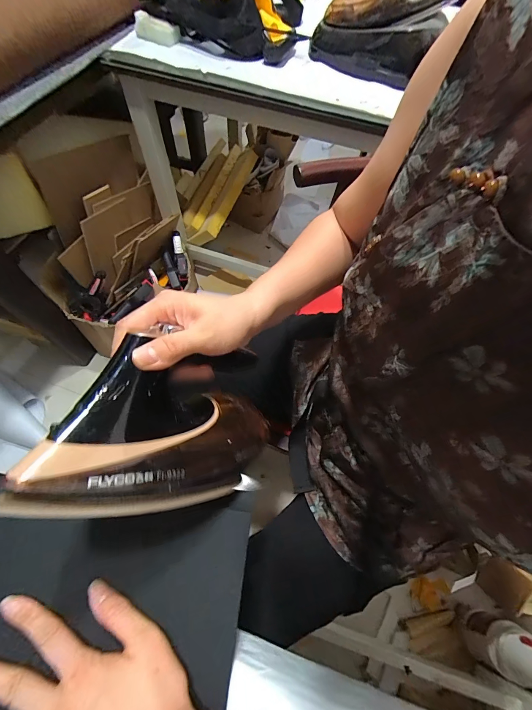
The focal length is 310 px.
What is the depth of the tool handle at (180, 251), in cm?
106.0
